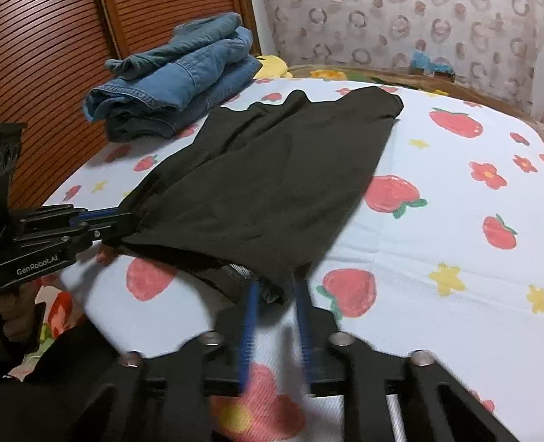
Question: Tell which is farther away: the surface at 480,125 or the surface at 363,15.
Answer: The surface at 363,15.

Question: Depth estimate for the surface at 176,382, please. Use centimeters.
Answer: Roughly 6.0 centimetres.

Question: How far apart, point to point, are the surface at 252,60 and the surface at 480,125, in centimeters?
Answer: Roughly 36.3 centimetres.

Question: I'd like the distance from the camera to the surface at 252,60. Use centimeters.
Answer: Roughly 41.8 centimetres.

